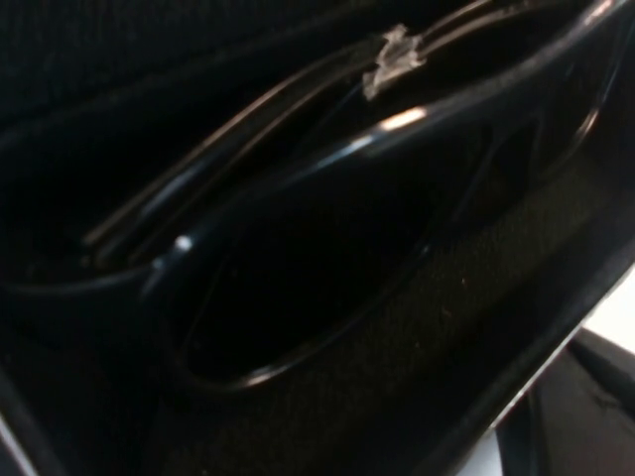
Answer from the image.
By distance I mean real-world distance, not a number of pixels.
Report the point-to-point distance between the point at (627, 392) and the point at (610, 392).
Approximately 0.2 centimeters.

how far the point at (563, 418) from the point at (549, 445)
Somewhere around 0.8 centimeters.

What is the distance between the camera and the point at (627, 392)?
Estimated at 8.7 centimeters.

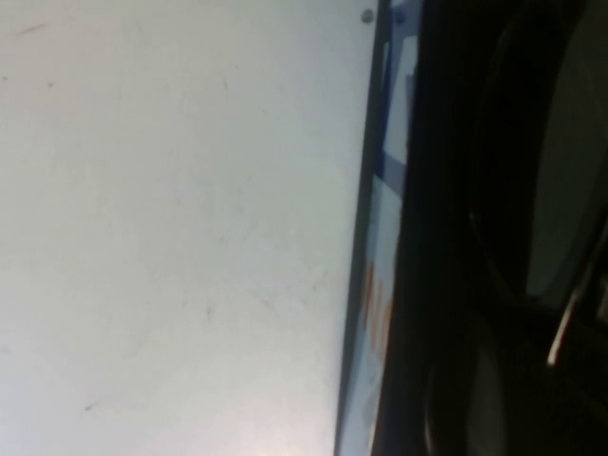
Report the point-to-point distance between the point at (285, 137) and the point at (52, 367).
Approximately 9.1 centimeters.

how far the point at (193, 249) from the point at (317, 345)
Somewhere around 4.5 centimeters.

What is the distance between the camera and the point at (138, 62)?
Estimated at 14.2 centimeters.

